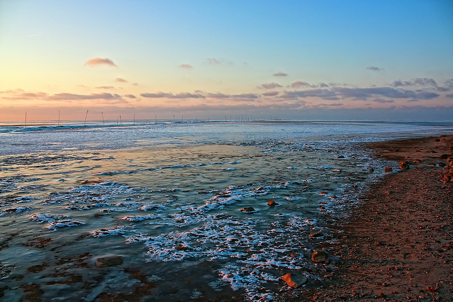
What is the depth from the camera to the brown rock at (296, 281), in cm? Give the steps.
Edge pixels: (282, 276), (305, 282)
True span parallel to the image plane: about 36.2 cm
Span in the image = sqrt((305 - 282)^2 + (282 - 276)^2) = 24 px
Focal length: about 290 px
Depth = focal length * true span / span in the image = 290 * 36.2 / 24 = 437.4 cm
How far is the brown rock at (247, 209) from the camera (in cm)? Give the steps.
Edge pixels: (240, 210), (254, 209)
True span parallel to the image plane: about 37.7 cm
Span in the image = sqrt((254 - 240)^2 + (210 - 209)^2) = 14 px
Depth = focal length * true span / span in the image = 290 * 37.7 / 14 = 780.9 cm
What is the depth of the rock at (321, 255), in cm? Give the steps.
Edge pixels: (311, 256), (328, 256)
True span parallel to the image plane: about 29.5 cm
Span in the image = 328 - 311 = 17 px
Depth = focal length * true span / span in the image = 290 * 29.5 / 17 = 503.2 cm
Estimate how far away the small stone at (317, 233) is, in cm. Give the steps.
Edge pixels: (309, 234), (323, 234)
True span parallel to the image plane: about 29.3 cm
Span in the image = 323 - 309 = 14 px
Depth = focal length * true span / span in the image = 290 * 29.3 / 14 = 606.9 cm
